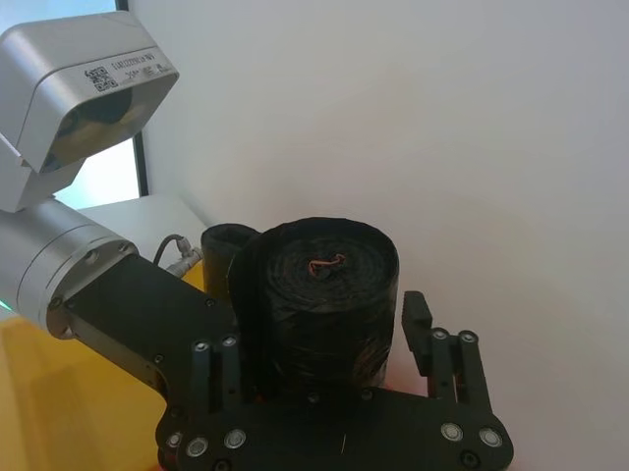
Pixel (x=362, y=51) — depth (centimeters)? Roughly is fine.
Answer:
28 cm
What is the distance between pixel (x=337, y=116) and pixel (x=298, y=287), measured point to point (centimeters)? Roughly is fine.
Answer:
23 cm
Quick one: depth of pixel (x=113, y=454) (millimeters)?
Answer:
303 mm
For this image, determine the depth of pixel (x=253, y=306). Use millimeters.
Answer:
136 mm
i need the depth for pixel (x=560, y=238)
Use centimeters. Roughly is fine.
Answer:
20 cm
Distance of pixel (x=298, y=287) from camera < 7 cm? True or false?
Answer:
false
